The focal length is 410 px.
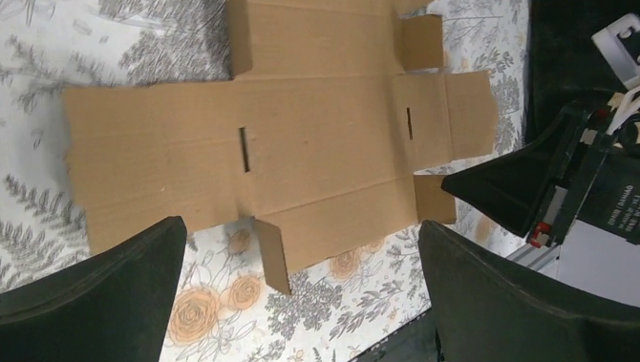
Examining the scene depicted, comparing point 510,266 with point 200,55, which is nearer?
point 510,266

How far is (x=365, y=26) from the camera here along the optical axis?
1.114ft

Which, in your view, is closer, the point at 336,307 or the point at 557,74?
the point at 336,307

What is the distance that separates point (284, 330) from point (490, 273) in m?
0.27

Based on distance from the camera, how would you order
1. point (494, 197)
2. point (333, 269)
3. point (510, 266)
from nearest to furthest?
point (510, 266)
point (494, 197)
point (333, 269)

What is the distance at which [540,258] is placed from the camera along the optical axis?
0.71m

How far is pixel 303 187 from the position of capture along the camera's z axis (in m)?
0.32

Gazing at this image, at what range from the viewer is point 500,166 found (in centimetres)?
31.6

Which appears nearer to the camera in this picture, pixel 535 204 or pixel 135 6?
pixel 135 6

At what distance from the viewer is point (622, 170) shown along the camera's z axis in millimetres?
266

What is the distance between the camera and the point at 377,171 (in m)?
0.37

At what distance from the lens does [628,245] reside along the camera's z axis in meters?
0.70

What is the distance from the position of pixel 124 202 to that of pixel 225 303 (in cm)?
10.6

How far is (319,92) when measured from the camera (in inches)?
12.44

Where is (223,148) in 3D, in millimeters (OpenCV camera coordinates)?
(-64, -21, 268)

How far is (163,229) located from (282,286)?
17.4 centimetres

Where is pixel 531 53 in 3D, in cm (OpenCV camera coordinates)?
(28.9, -17.4, 56.1)

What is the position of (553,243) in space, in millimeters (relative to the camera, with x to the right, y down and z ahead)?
(164, 44, 291)

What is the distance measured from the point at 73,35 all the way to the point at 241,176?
0.13 metres

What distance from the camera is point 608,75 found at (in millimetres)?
493

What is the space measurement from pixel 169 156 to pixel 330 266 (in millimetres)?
179

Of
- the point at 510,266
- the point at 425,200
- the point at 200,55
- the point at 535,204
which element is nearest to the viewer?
the point at 510,266

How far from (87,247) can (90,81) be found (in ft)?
0.30
